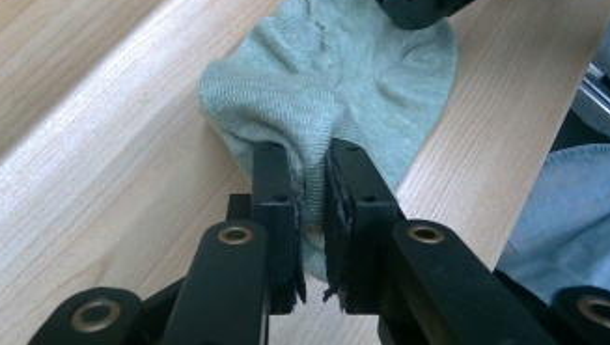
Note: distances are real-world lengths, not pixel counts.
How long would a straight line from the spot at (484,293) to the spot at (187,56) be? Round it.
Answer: 0.14 metres
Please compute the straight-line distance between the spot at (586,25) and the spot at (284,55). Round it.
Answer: 0.18 metres
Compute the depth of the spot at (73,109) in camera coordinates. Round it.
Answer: 0.14 metres
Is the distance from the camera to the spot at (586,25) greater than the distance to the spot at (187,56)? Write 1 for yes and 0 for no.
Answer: 1
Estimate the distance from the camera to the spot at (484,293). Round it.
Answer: 0.06 metres
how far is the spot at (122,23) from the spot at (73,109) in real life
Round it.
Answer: 0.04 metres
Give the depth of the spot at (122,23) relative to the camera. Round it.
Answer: 0.15 metres
